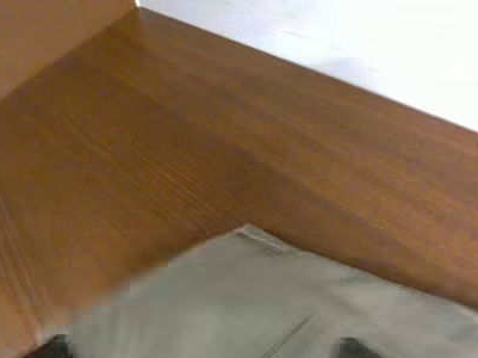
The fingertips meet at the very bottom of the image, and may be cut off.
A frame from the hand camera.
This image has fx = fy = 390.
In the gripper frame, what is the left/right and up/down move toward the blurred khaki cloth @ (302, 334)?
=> right 77 millimeters; down 140 millimeters
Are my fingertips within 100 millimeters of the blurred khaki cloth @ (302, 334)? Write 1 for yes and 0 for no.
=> 0
